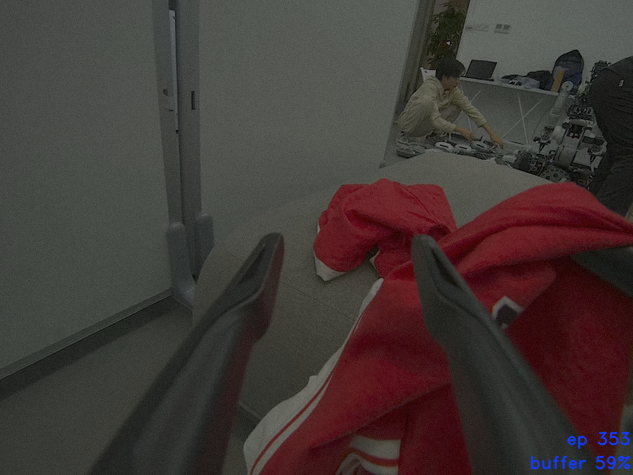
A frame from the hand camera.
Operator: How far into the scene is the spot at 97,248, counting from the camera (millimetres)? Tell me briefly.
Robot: About 588mm from the camera.
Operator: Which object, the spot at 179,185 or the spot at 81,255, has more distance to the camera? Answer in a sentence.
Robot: The spot at 179,185 is the more distant one.
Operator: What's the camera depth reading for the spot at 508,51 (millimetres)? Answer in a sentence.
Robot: It's roughly 3338mm from the lens.
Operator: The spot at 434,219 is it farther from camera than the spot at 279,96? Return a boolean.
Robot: False
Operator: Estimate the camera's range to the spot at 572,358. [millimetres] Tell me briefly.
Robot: Maybe 125mm.
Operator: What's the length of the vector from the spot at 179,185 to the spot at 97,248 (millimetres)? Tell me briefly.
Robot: roughly 190mm
